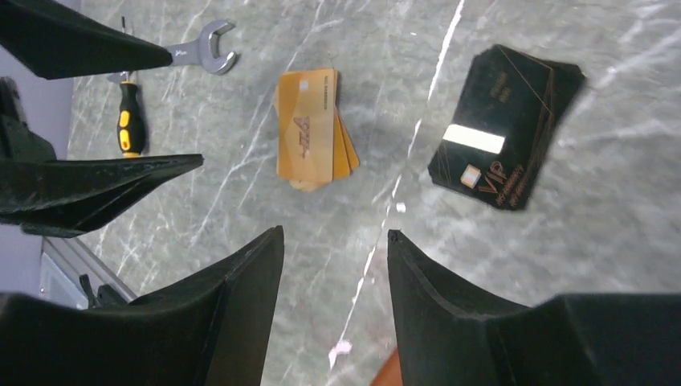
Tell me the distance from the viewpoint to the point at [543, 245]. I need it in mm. 204 millimeters
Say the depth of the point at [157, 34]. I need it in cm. 37.8 centimeters
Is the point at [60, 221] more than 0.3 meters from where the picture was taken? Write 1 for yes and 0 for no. 0
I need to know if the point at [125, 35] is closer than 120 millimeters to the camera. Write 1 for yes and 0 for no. 0
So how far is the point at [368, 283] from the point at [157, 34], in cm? 34.8 centimeters
